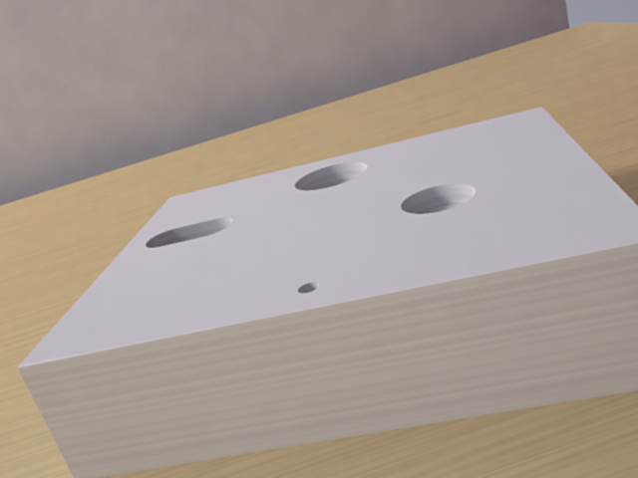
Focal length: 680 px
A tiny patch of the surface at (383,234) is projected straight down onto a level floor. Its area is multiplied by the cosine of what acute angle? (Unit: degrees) 0
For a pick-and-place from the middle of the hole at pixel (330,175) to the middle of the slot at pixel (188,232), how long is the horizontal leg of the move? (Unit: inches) 2.5
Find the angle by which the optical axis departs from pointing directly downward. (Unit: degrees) 69
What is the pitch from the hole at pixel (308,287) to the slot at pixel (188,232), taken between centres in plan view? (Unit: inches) 3.6
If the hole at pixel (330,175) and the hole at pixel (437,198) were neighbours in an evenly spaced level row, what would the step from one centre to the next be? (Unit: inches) 2.7
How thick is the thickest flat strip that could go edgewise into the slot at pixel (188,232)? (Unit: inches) 0.7
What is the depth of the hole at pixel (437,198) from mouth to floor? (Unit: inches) 0.3
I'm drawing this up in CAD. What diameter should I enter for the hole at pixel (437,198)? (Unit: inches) 1.0
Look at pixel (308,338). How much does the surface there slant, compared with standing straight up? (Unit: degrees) 0
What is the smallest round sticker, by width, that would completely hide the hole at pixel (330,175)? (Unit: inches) 1.2
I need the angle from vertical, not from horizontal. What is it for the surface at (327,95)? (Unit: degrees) 0
